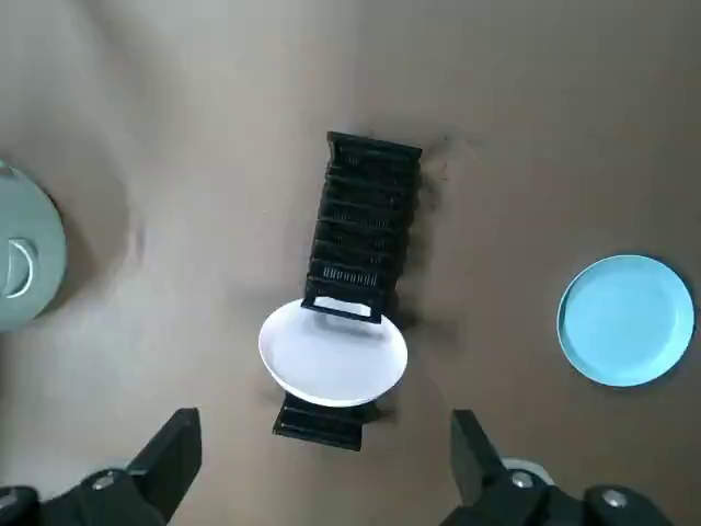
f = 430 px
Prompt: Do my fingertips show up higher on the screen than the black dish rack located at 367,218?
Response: No.

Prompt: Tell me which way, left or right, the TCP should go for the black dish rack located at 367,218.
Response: Right.

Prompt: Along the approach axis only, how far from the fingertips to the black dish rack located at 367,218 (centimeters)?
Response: Around 42.8 cm.

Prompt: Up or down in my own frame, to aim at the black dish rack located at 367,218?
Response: Up.

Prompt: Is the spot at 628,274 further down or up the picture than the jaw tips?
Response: Up.

